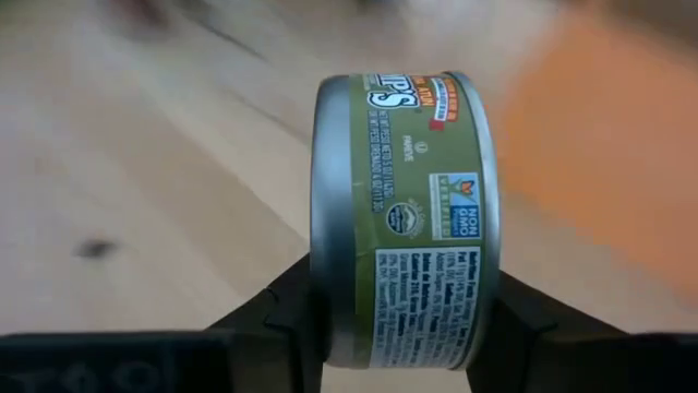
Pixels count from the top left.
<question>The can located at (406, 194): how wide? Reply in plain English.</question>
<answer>The can located at (406, 194) has a width of 0.037 m.</answer>
